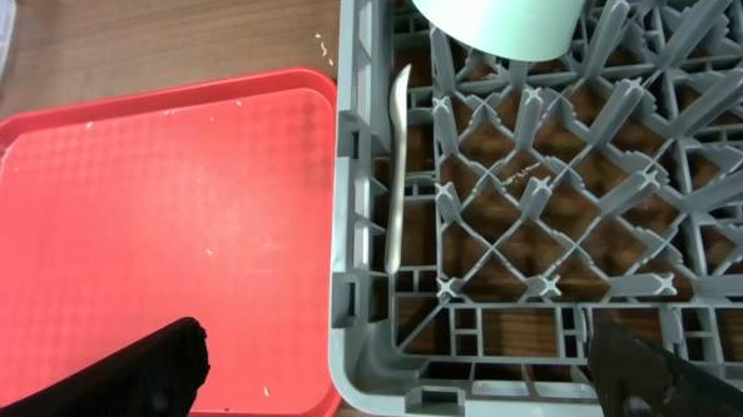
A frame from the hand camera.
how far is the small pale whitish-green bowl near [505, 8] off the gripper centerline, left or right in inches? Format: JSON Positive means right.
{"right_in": 2.4}

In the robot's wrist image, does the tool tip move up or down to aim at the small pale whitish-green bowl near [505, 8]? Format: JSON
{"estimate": "up"}

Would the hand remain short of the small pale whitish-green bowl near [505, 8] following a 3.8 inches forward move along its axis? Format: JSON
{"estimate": true}

